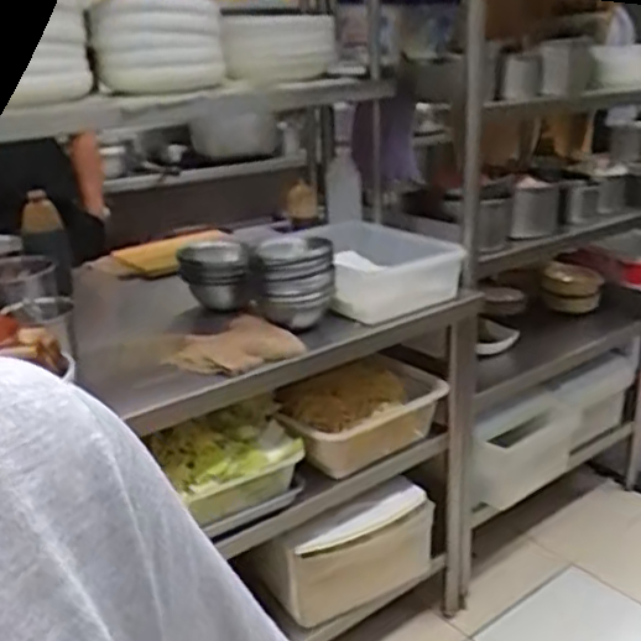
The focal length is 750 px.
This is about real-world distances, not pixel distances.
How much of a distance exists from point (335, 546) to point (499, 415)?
1.555 feet

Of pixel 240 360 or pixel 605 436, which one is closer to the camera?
pixel 240 360

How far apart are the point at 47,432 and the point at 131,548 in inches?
1.53

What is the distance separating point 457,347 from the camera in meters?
1.522

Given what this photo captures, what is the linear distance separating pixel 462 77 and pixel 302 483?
2.593 ft

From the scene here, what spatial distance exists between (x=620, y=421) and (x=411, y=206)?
1.040 metres

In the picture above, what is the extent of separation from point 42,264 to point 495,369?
113.0cm

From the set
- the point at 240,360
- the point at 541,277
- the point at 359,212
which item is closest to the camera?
the point at 240,360

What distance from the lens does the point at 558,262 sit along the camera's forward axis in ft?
7.690

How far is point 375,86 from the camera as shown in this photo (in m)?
1.460

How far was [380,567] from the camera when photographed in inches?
64.34

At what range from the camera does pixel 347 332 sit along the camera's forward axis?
4.490ft

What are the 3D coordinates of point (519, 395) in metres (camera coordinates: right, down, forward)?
(0.474, 0.179, 1.790)

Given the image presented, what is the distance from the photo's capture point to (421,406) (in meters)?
1.538

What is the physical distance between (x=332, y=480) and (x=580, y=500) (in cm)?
117.5

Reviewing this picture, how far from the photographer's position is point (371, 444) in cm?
147.5

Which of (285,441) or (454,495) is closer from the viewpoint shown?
(285,441)

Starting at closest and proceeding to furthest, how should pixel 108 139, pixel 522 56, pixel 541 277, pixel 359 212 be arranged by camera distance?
pixel 522 56
pixel 359 212
pixel 541 277
pixel 108 139

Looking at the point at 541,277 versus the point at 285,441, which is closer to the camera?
the point at 285,441

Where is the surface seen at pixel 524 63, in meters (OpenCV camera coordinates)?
(0.366, -0.462, 1.359)

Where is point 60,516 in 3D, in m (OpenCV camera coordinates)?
(-0.066, 0.050, 0.192)

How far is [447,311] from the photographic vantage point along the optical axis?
55.83 inches

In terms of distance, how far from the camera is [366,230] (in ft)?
5.507
